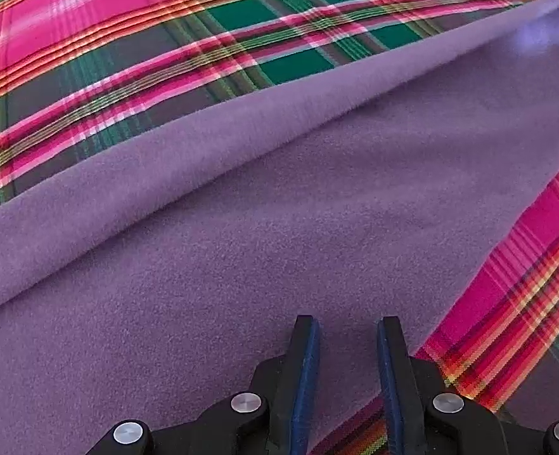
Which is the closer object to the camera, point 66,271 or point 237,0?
point 66,271

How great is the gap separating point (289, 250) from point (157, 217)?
0.165 ft

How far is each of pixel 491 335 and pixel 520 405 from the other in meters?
0.031

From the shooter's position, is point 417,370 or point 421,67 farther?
point 421,67

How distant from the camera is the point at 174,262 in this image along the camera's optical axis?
13.0 centimetres

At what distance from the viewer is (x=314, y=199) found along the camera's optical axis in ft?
0.485

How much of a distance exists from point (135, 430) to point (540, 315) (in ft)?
0.507

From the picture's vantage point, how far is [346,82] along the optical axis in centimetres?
16.9

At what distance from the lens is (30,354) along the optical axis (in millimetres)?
112

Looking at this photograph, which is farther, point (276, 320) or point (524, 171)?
point (524, 171)

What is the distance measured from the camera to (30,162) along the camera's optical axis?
16.2cm

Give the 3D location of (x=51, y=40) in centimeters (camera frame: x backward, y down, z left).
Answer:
(-21.1, -12.3, 16.2)

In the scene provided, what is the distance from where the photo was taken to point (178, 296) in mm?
125

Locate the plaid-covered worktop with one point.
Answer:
[114, 6]

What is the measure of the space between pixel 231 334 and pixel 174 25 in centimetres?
19.4

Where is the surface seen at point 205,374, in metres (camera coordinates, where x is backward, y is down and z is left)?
(-0.115, 0.045, 0.024)

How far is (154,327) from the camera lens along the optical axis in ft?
0.392

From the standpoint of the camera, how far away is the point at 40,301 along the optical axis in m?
0.121
